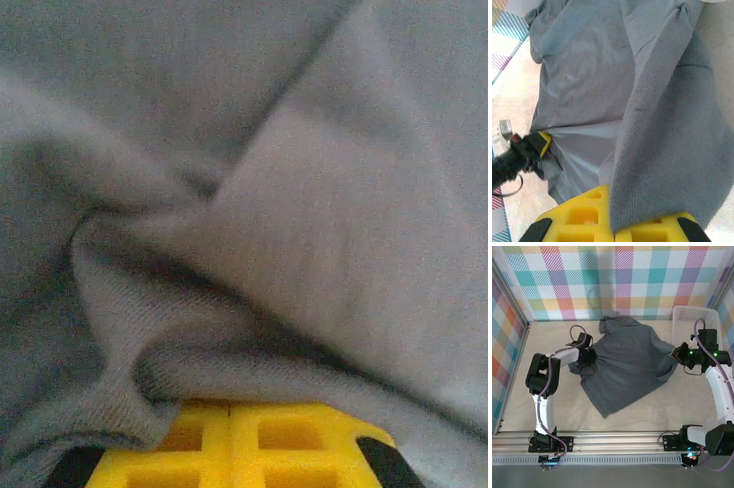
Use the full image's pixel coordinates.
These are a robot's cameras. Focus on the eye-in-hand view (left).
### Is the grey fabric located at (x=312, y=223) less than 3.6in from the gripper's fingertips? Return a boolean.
True

